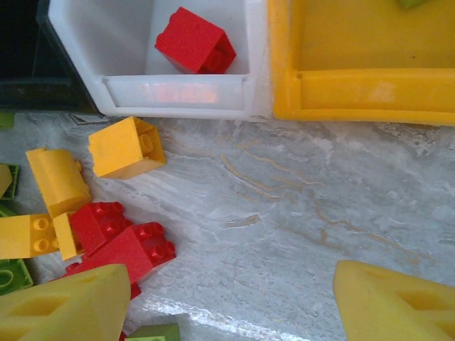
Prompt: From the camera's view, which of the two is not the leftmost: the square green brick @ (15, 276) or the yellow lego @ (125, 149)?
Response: the yellow lego

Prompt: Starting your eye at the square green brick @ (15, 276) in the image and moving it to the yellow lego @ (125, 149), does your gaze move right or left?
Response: right

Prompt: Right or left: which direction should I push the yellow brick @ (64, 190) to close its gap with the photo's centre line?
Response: right

